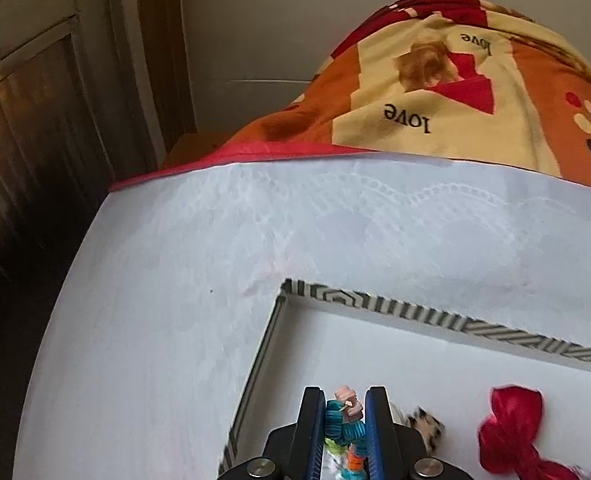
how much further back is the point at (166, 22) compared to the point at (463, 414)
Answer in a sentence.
Along the optical axis, the point at (166, 22) is offset behind the point at (463, 414) by 28.7 centimeters.
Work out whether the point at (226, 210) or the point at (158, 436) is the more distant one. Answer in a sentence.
Of the pair the point at (226, 210) and the point at (158, 436), the one farther out is the point at (226, 210).
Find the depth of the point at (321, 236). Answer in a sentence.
The point at (321, 236) lies at roughly 31.4 centimeters from the camera.
